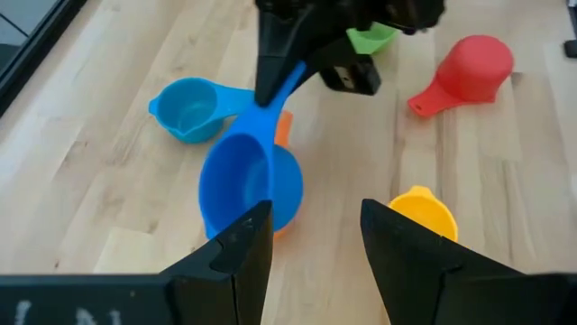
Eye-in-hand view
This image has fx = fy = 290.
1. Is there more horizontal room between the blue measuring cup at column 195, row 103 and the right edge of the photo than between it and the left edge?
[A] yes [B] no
A
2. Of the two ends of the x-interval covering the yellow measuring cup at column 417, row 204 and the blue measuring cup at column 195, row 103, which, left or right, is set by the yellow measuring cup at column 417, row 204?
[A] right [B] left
A
